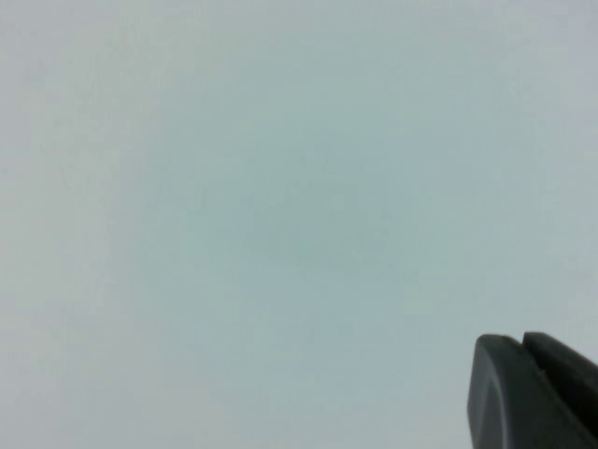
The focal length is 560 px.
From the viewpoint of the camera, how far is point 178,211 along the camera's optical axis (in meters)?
0.379

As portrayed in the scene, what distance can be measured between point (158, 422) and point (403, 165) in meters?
0.237

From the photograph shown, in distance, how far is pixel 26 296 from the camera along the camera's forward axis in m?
0.388

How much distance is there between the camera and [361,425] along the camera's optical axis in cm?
37.4

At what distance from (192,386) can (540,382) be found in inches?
12.65

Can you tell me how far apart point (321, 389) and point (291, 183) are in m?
0.138

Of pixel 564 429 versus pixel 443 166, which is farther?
pixel 443 166

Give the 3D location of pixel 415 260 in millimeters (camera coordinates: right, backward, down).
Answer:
(78, -369, 18)

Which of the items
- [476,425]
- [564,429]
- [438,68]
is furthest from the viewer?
[438,68]

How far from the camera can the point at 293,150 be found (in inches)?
14.65

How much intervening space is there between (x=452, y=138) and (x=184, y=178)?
0.584 ft

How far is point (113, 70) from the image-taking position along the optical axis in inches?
14.90

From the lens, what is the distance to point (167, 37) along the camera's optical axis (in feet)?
1.232

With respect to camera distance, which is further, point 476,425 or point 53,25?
point 53,25

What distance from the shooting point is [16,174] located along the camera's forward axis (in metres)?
0.385

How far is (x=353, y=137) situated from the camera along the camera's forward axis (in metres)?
0.369

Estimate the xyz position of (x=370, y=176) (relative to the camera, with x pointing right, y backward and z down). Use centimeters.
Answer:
(4.9, -36.9, -3.7)

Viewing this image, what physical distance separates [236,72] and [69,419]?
0.851ft

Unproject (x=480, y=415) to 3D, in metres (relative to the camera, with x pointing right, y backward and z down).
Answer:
(0.035, -0.106, 0.034)

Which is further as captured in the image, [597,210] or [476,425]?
[597,210]

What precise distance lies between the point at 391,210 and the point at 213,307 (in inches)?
5.33

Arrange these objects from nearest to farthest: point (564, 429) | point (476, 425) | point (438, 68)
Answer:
point (564, 429) → point (476, 425) → point (438, 68)

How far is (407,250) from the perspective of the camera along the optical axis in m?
0.369
